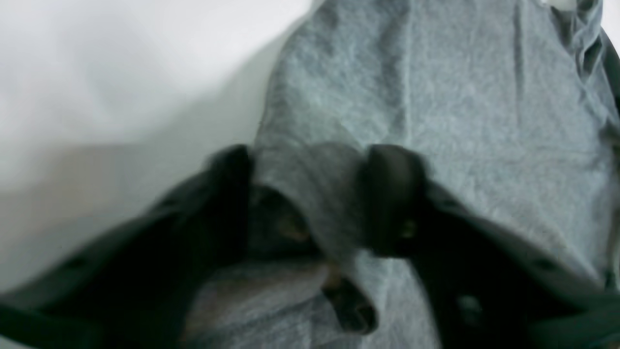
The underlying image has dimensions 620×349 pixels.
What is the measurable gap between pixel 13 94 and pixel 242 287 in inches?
3.98

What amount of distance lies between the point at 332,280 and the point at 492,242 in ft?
0.221

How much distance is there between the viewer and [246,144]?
0.375 ft

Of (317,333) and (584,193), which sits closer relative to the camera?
(317,333)

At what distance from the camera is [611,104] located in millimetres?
298

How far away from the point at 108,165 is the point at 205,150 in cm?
3.4

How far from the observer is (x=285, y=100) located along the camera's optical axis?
0.366 feet

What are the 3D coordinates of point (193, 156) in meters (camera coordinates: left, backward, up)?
(0.051, -0.109, 0.009)

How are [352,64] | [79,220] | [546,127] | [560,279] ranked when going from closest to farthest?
[560,279], [79,220], [352,64], [546,127]

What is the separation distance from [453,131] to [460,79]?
0.127 ft

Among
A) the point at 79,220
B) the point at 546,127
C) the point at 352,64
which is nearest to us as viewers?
the point at 79,220

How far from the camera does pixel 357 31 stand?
129 mm

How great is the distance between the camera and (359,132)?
0.424 ft

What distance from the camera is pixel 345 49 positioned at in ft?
0.413

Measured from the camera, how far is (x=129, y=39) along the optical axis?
99 millimetres

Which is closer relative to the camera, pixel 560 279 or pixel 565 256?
pixel 560 279

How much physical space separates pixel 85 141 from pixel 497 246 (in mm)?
132

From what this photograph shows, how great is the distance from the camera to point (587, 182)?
270 millimetres

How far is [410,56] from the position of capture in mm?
144

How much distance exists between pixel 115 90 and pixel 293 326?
0.379ft

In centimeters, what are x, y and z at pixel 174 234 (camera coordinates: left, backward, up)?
(3.6, -6.8, -1.5)

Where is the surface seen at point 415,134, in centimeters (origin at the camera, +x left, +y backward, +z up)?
(-5.6, -14.7, 2.4)
